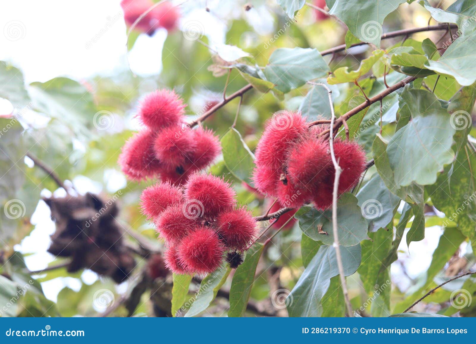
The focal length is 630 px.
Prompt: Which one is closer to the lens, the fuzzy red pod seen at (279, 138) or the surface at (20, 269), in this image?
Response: the fuzzy red pod seen at (279, 138)

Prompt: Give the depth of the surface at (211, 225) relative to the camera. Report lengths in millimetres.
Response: roughly 479 mm

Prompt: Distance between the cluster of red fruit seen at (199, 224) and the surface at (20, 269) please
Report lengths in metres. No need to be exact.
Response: roughly 0.31 m

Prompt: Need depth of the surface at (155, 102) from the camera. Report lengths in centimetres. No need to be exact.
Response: roughly 54 cm

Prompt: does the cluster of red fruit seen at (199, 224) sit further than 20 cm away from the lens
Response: yes

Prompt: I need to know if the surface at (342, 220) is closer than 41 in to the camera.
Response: yes

